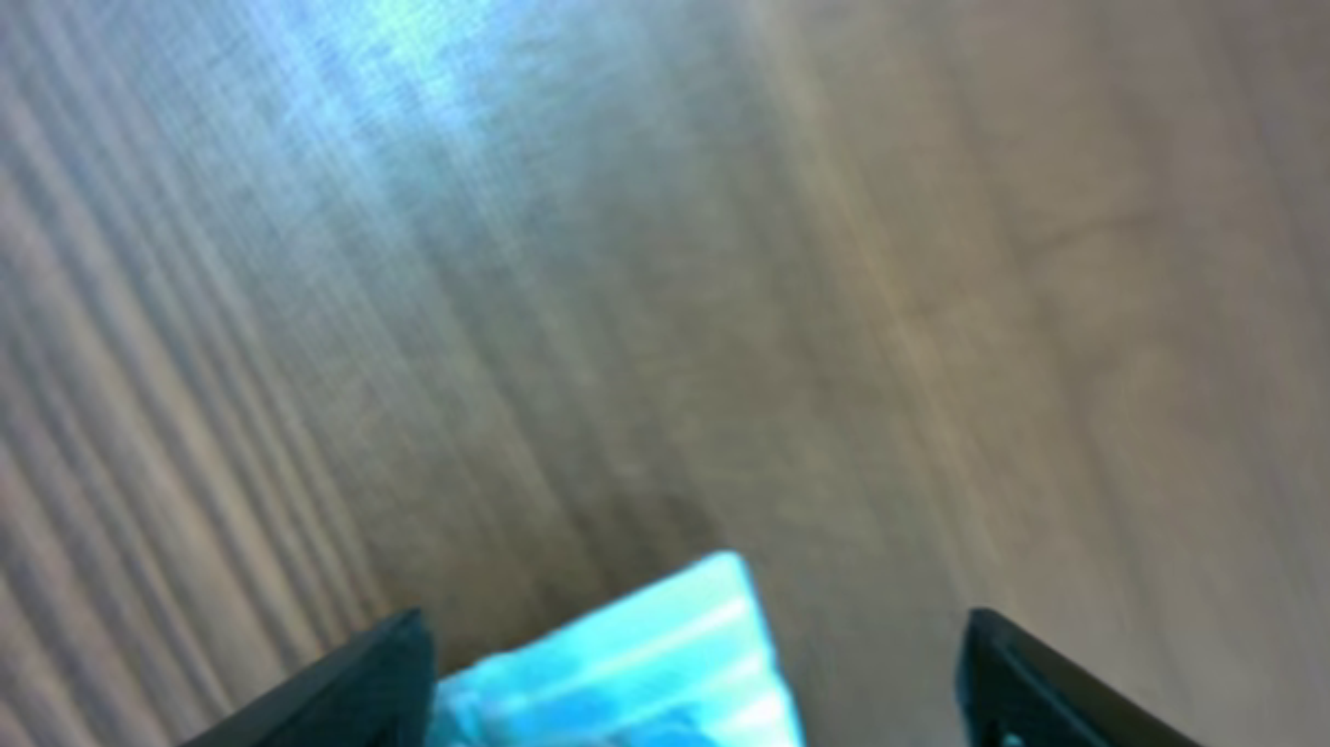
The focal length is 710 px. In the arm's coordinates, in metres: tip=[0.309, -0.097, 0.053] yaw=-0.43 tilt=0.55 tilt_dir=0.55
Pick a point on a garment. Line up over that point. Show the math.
Garment: pixel (640, 702)
Going straight down, the gripper lands at: (601, 547)
Error right in the picture ≈ 0.003 m
Error up in the picture ≈ -0.026 m
Picture right, in the arm's axes = (cos(yaw), sin(yaw)) = (cos(-0.43), sin(-0.43)) = (0.909, -0.417)
Picture up, in the arm's axes = (-sin(yaw), cos(yaw)) = (0.417, 0.909)
Move = error right * picture right + error up * picture up = 0.003 * (0.909, -0.417) + (-0.026) * (0.417, 0.909) = (-0.008, -0.025) m
Goal = tip + move = (0.309, -0.097) + (-0.008, -0.025) = (0.301, -0.122) m
Length of the move = sqrt((-0.008)^2 + (-0.025)^2) = 0.026 m
Lined up before the move (within 0.02 m)? 0.026 >= 0.02, so no
